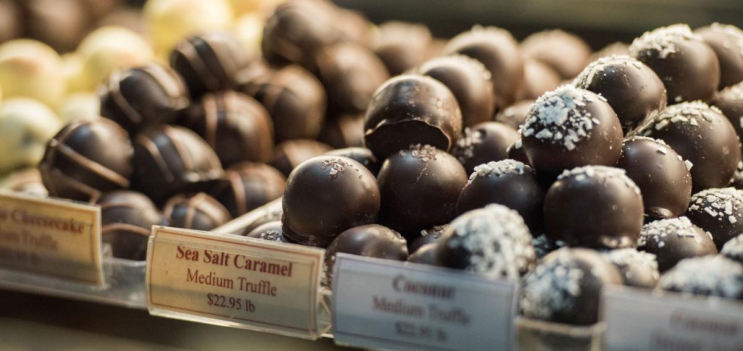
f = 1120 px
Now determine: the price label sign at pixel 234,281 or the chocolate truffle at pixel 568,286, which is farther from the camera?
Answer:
the price label sign
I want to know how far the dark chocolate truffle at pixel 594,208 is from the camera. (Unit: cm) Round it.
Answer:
34 centimetres
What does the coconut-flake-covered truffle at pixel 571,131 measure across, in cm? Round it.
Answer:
3 centimetres
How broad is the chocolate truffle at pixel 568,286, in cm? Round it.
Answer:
3 centimetres
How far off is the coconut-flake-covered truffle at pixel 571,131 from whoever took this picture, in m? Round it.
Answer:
0.36 metres
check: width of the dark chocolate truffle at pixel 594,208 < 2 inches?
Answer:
yes
